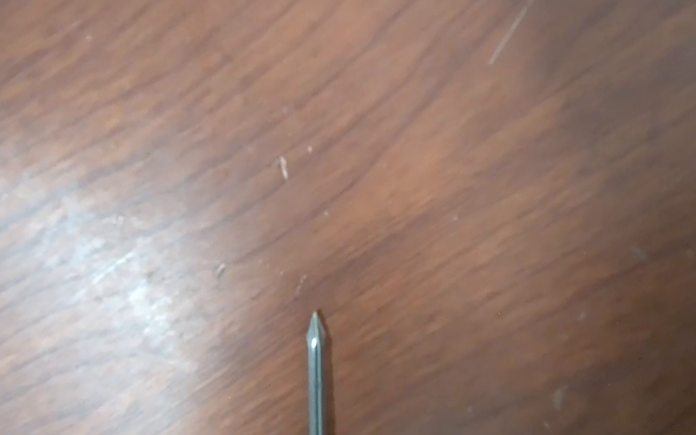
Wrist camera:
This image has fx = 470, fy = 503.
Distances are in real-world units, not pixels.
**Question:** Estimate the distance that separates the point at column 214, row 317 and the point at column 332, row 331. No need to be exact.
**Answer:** 2 centimeters

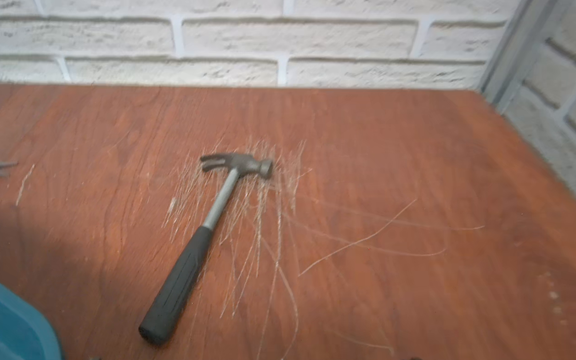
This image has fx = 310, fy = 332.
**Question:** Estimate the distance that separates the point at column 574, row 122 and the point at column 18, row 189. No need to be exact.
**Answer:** 55 centimeters

